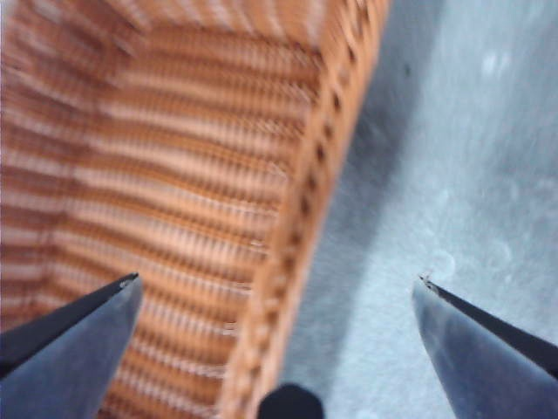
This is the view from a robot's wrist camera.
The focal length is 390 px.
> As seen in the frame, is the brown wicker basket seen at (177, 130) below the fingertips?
no
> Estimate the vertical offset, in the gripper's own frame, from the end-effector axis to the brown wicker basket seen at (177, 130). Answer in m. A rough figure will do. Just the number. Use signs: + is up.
0.03
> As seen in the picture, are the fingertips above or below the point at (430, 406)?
above
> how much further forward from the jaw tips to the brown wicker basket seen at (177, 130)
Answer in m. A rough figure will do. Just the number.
0.11
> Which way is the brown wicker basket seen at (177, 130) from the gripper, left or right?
left
